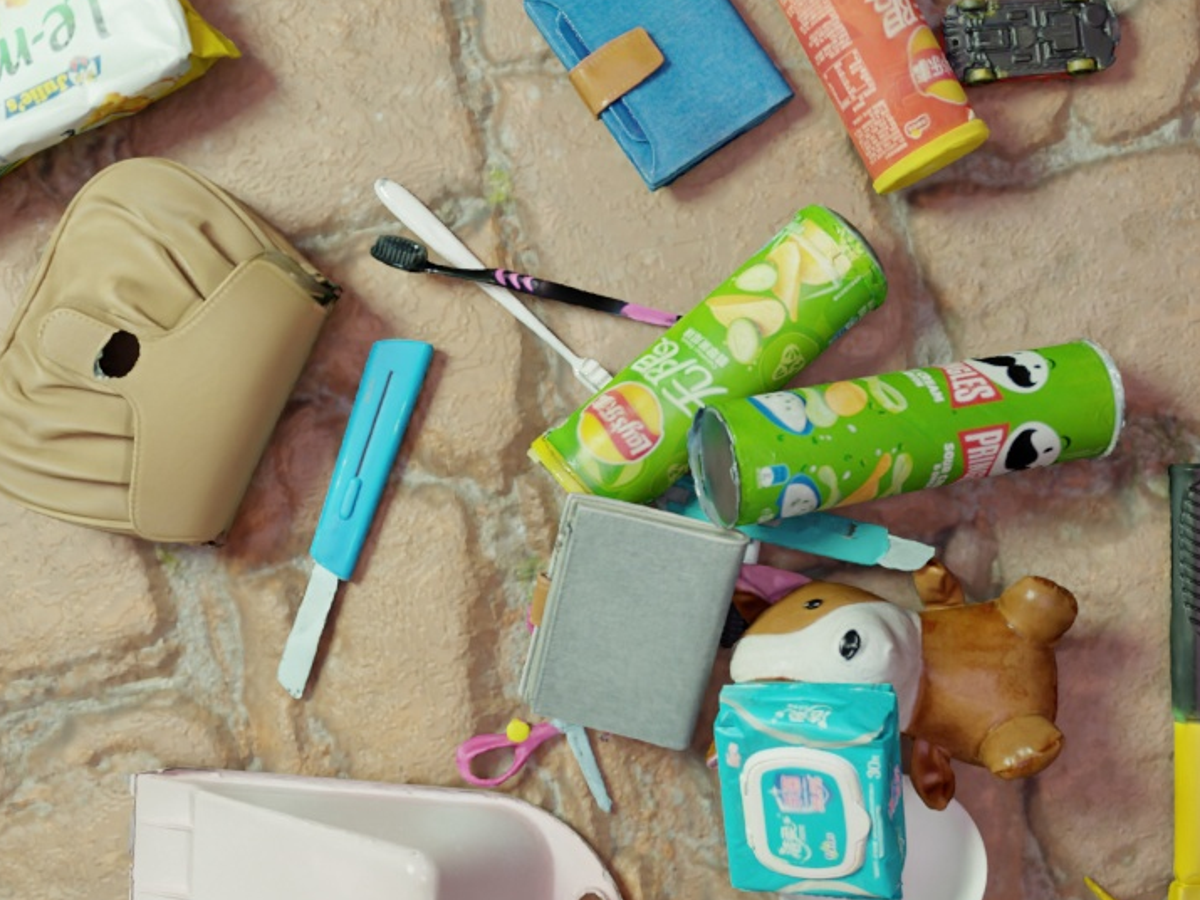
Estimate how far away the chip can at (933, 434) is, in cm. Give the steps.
Edges: (691, 472), (1123, 387)
Actual size parallel to the image plane ≈ 24.3 cm
Size in pixels = sqrt((1123 - 691)^2 + (472 - 387)^2) = 440 px
Focal length ≈ 1540 px
Distance from the camera = focal length * actual size / size in pixels = 1540 * 24.3 / 440 = 85.0 cm
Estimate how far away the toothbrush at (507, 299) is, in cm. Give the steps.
Edges: (374, 182), (600, 387)
Actual size parallel to the image plane ≈ 17.6 cm
Size in pixels = sqrt((600 - 374)^2 + (387 - 182)^2) = 305 px
Distance from the camera = focal length * actual size / size in pixels = 1540 * 17.6 / 305 = 88.9 cm
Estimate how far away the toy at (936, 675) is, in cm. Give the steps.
Edges: (730, 680), (1058, 680)
Actual size parallel to the image plane ≈ 18.3 cm
Size in pixels = 1058 - 730 = 328 px
Distance from the camera = focal length * actual size / size in pixels = 1540 * 18.3 / 328 = 85.9 cm
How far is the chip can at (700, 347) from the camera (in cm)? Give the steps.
Edges: (567, 491), (862, 236)
Actual size parallel to the image plane ≈ 22.1 cm
Size in pixels = sqrt((862 - 567)^2 + (491 - 236)^2) = 390 px
Distance from the camera = focal length * actual size / size in pixels = 1540 * 22.1 / 390 = 87.3 cm
